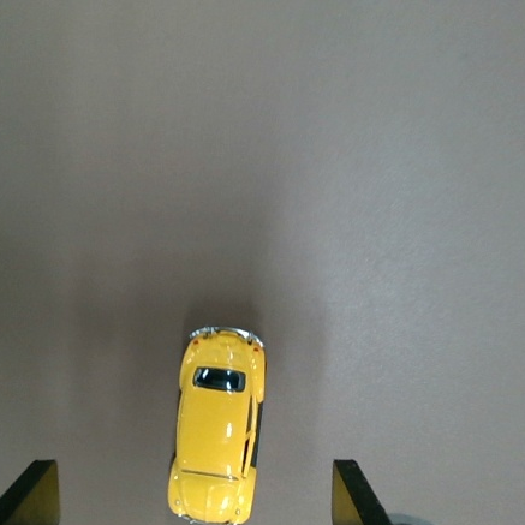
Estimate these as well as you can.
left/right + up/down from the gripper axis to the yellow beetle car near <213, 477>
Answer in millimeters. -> In the gripper frame, pointing the fingers straight at the yellow beetle car near <213, 477> calls for a shift of 4 millimeters to the right and 36 millimeters down.
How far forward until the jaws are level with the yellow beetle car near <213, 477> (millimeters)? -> The yellow beetle car near <213, 477> is 66 millimeters ahead.
